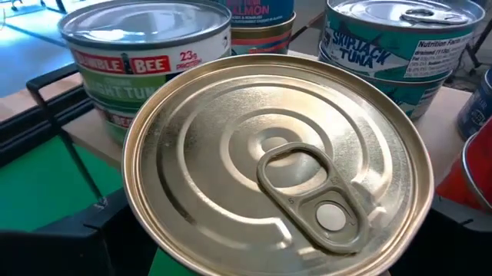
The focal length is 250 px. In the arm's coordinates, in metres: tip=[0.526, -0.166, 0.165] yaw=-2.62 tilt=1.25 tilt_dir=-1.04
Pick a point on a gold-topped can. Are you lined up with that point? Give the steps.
Gold-topped can: at (277, 165)
Spot straight below the gripper: (270, 180)
Gap right in the image ≈ 0.000 m
Gap up in the image ≈ -0.020 m (measured parallel to the ground, though from here the point appears above the landing spot)
Image right, in the arm's axes = (cos(yaw), sin(yaw)) = (cos(-2.62), sin(-2.62)) = (-0.867, -0.498)
Image up, in the arm's axes = (-sin(yaw), cos(yaw)) = (0.498, -0.867)
Move = gap right · image right + gap up · image up = 0.000 · (-0.867, -0.498) + (-0.020) · (0.498, -0.867) = (-0.010, 0.017) m
Target = tip + move = (0.526, -0.166) + (-0.010, 0.017) = (0.516, -0.149) m
Distance to move = √((-0.010)² + 0.017²) = 0.01972 m
Lined up (within 0.02 m)? 0.01972 < 0.02, so yes
